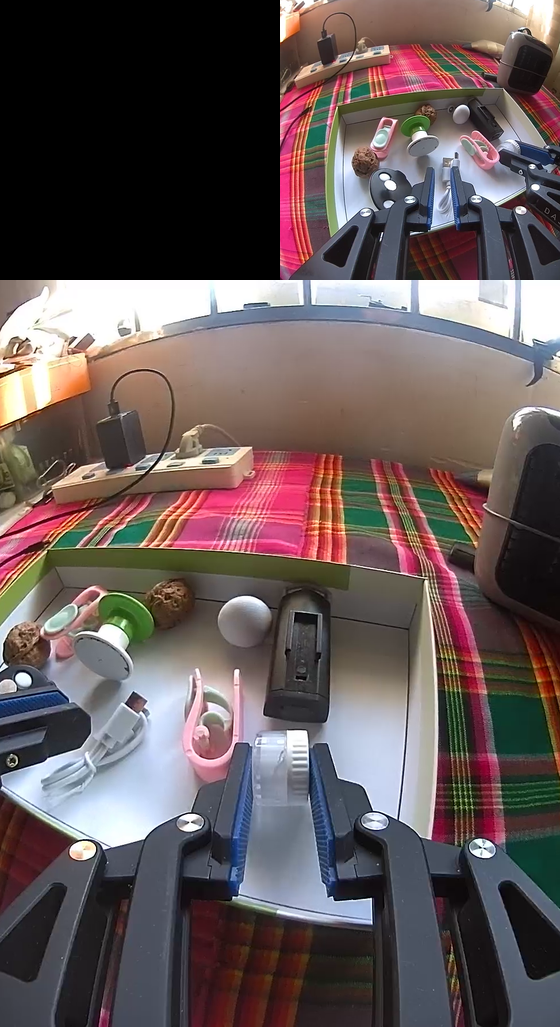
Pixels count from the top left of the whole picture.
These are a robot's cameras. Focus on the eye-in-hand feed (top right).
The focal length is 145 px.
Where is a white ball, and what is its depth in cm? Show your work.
Pixel: (461, 113)
Endpoints: (456, 123), (466, 105)
Apparent size = sqrt((466 - 456)^2 + (123 - 105)^2) = 21 px
True size ≈ 2.6 cm
Distance from the camera = focal length * true size / apparent size = 145 * 2.6 / 21 = 18.0 cm
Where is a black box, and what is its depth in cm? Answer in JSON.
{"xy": [485, 121], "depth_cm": 17.6}
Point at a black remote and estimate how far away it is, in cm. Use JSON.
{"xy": [387, 186], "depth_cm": 11.1}
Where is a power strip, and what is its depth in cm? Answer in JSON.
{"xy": [363, 62], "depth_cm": 25.1}
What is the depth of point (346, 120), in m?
0.15
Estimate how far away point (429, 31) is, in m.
0.40
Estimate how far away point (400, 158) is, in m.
0.15
